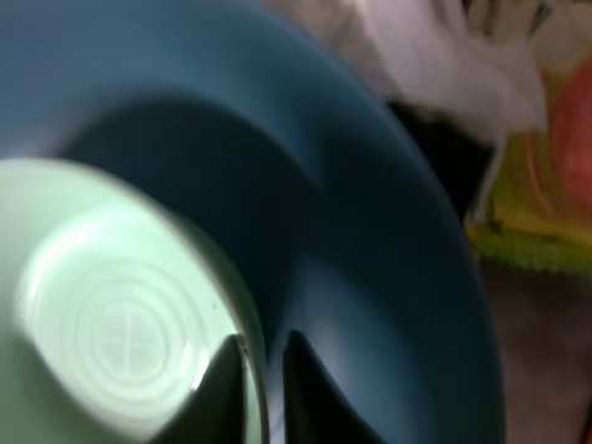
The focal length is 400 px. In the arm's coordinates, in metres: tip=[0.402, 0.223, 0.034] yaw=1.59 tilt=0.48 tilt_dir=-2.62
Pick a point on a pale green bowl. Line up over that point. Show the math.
Pale green bowl: at (88, 307)
Going straight down, the gripper lands at: (279, 331)
Offset right in the image ≈ -0.069 m
Offset up in the image ≈ 0.003 m
Image right, in the arm's axes = (cos(yaw), sin(yaw)) = (cos(1.59), sin(1.59)) = (-0.019, 1.000)
Image up, in the arm's axes = (-sin(yaw), cos(yaw)) = (-1.000, -0.019)
Move = offset right · image right + offset up · image up = -0.069 · (-0.019, 1.000) + 0.003 · (-1.000, -0.019) = (-0.002, -0.069) m
New position = tip + move = (0.402, 0.223) + (-0.002, -0.069) = (0.400, 0.154) m
Length of the move = √((-0.002)² + (-0.069)²) = 0.069 m
Lined up already (within 0.02 m)? 0.069 ≥ 0.02, so no
